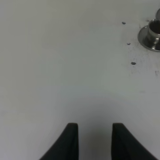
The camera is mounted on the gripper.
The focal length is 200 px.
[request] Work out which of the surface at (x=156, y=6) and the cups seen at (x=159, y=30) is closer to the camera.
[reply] The cups seen at (x=159, y=30).
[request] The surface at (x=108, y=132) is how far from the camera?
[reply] Approx. 36.7cm.
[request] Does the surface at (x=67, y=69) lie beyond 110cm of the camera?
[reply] No.
